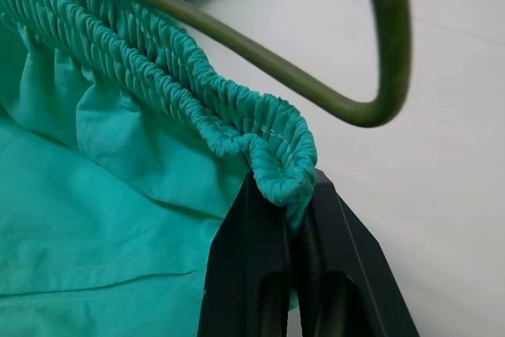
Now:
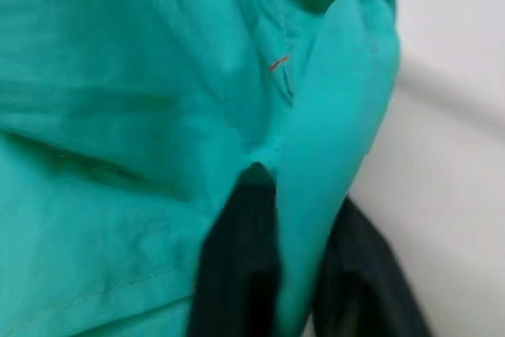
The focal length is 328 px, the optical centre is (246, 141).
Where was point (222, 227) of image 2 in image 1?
on the gripper
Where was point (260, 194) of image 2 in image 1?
on the gripper
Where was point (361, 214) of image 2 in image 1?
on the gripper
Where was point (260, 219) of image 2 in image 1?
on the gripper
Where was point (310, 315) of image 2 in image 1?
on the gripper
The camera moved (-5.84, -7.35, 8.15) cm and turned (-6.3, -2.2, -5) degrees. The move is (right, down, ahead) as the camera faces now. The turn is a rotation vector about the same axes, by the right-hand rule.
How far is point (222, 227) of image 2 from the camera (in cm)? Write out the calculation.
Match in image 1: it moves with the camera, so can't triangulate
Depth by eye: about 6.3 cm
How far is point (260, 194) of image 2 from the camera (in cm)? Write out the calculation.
Match in image 1: it moves with the camera, so can't triangulate
Depth by eye: about 6.7 cm
